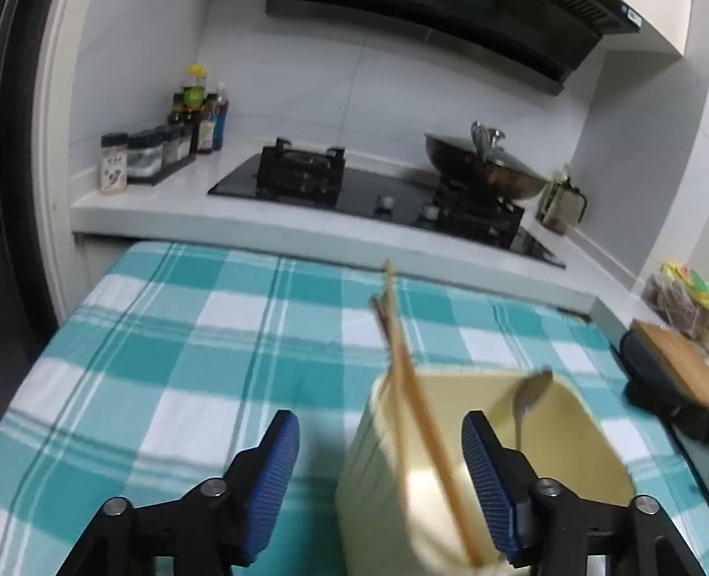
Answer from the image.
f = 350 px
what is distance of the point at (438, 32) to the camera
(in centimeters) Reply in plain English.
76.5 centimetres from the camera.
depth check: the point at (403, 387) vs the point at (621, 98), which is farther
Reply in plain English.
Looks like the point at (621, 98).
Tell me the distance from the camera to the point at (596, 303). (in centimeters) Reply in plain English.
About 60.6 centimetres from the camera.
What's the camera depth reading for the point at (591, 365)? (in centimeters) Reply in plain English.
About 48.0 centimetres.
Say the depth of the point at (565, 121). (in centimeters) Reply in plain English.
About 95.3 centimetres.
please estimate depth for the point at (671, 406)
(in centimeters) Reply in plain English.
36.4 centimetres or so.
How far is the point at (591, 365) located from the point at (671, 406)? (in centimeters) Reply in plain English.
I get 16.4 centimetres.
